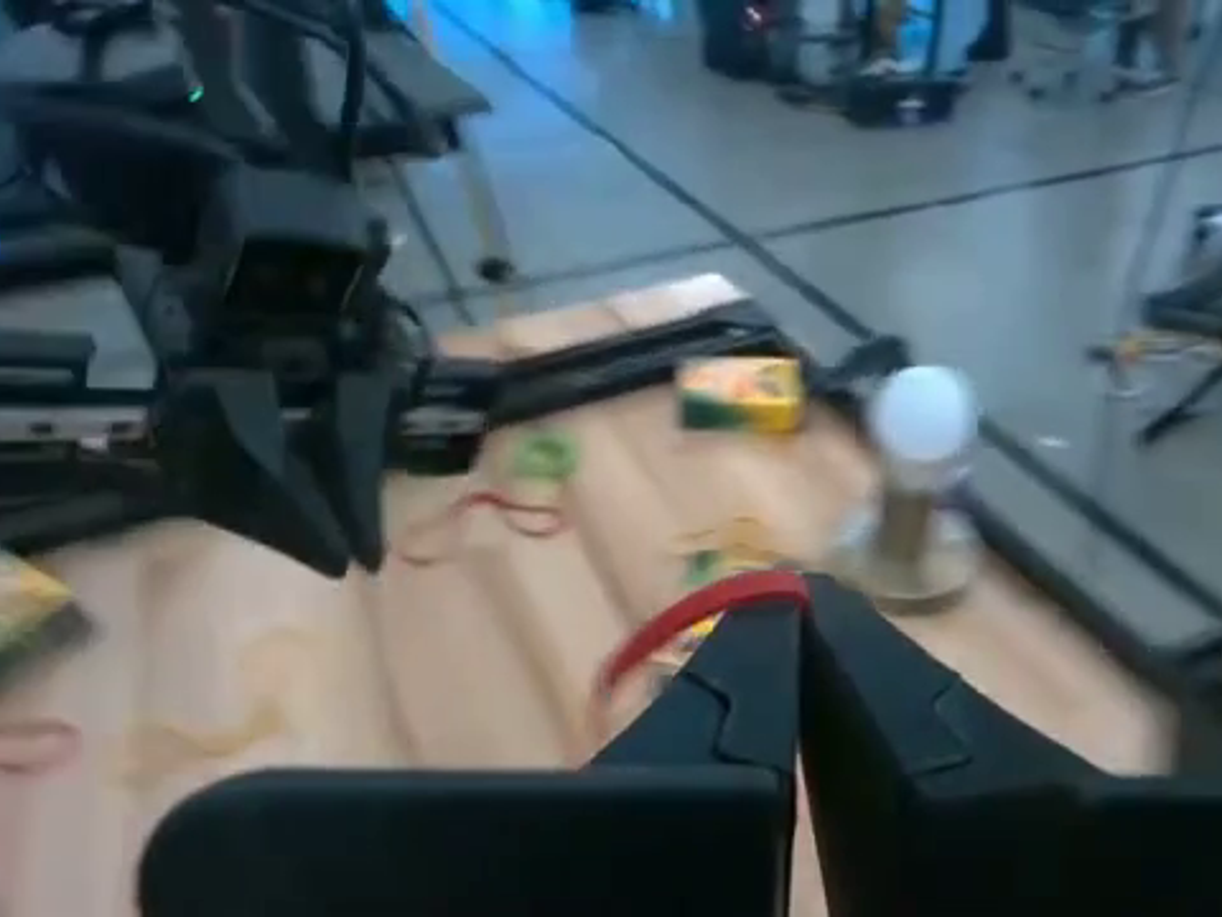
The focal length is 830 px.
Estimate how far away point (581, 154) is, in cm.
403.1
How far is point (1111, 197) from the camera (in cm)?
357.9
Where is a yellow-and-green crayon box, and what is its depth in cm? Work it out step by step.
Location: (742, 393)
Endpoints: (678, 394), (803, 394)
Size in the image = 803 - 678 = 125 px
Real size ~ 10.4 cm
Distance = focal length * real size / size in the image = 830 * 10.4 / 125 = 69.1 cm
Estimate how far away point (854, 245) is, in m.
3.155
